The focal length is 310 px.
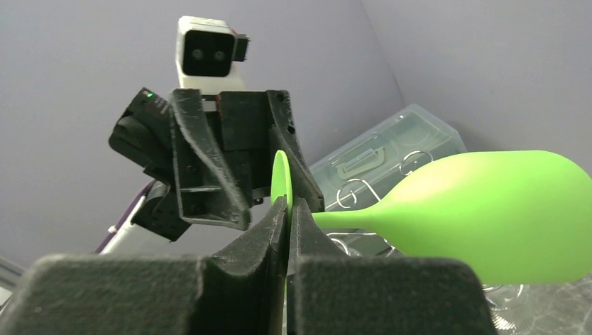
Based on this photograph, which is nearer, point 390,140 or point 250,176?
point 250,176

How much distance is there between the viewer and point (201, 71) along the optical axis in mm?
260

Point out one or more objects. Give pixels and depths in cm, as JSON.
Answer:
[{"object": "green spatula", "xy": [493, 209], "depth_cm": 14.9}]

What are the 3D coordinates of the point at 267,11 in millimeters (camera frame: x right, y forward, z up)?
(-67, 717, 367)

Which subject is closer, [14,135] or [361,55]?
[14,135]

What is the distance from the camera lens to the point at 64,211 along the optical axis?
689 mm

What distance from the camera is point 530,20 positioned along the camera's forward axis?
48.4 centimetres

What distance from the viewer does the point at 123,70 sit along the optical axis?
0.65 meters

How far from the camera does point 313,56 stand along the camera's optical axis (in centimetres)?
79.9

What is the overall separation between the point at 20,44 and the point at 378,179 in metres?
0.73

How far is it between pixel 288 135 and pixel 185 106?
0.08 metres

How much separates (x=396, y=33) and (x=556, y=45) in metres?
0.36

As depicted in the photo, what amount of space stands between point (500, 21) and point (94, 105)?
799 millimetres

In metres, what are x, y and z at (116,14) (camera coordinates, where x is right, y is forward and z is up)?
(-0.356, 0.609, 0.303)

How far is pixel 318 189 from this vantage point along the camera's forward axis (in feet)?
0.71

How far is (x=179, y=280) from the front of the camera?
0.105ft

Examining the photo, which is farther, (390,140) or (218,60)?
(390,140)

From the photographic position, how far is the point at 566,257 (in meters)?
0.15
